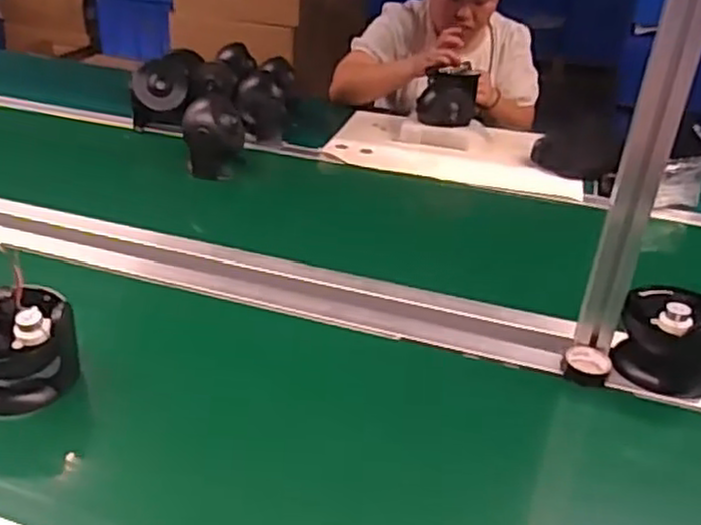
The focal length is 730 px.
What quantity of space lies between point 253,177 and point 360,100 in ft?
1.088

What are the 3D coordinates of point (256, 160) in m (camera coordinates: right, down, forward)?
(-0.198, -0.214, 1.520)

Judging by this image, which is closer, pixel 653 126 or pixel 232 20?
pixel 653 126

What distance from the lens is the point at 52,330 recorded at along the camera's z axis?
2.368 feet

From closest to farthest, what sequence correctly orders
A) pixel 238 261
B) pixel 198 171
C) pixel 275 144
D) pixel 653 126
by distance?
pixel 653 126, pixel 238 261, pixel 198 171, pixel 275 144

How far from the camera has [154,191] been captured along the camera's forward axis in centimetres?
148.0

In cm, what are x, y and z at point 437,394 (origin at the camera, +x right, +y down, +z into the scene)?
(10.1, 15.4, 85.0)

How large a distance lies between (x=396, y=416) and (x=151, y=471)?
30.1cm

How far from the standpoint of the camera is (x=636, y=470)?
0.909 metres

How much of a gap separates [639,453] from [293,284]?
48.7 centimetres

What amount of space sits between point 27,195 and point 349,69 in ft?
2.514

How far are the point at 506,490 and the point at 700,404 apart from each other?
24.2 centimetres

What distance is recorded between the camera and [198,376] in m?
0.897

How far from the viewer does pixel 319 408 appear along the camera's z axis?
889 mm

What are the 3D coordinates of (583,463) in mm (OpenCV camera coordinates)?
(295, 255, 934)

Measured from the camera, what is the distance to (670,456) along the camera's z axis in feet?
2.886

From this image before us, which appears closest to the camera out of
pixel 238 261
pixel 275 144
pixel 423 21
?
pixel 238 261

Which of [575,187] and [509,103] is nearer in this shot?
[575,187]

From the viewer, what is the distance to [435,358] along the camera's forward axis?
0.863m

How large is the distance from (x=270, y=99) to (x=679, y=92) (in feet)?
2.818

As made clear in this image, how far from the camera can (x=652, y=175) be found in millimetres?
747

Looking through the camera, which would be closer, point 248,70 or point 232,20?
point 248,70

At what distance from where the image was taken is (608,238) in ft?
2.642
